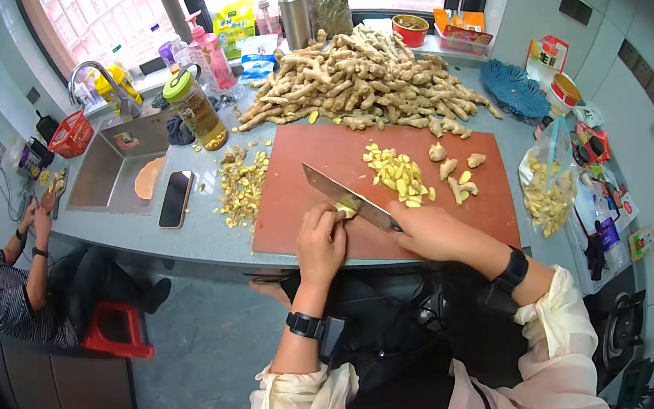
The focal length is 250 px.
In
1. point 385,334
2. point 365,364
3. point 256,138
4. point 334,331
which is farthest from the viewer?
point 256,138

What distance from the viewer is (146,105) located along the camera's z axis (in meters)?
0.73

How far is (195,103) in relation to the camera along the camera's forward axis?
0.45 meters

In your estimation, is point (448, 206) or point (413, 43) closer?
point (448, 206)

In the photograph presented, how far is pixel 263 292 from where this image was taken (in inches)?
37.80

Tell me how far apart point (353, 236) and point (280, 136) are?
285mm

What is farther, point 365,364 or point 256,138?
point 256,138

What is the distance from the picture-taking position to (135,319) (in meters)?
1.05

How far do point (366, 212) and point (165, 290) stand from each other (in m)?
1.38

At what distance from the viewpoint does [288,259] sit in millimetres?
451

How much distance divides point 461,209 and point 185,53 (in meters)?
0.82

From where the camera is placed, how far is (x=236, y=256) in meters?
0.46

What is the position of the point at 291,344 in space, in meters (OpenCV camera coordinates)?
(-0.055, 0.223, 0.354)

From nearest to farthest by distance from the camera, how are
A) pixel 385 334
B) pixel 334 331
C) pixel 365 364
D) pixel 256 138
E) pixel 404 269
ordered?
pixel 334 331
pixel 365 364
pixel 385 334
pixel 256 138
pixel 404 269

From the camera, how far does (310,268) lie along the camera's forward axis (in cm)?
39.2

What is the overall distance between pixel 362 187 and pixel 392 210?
130 mm

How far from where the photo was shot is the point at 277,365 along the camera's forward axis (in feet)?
1.11

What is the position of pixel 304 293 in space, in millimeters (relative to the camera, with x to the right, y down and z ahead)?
(-37, 146, 395)

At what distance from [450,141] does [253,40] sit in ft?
2.14

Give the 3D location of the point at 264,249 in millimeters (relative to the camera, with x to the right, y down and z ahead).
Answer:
(-117, 86, 457)

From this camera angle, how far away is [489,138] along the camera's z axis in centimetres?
49.6

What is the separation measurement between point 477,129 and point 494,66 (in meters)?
0.30
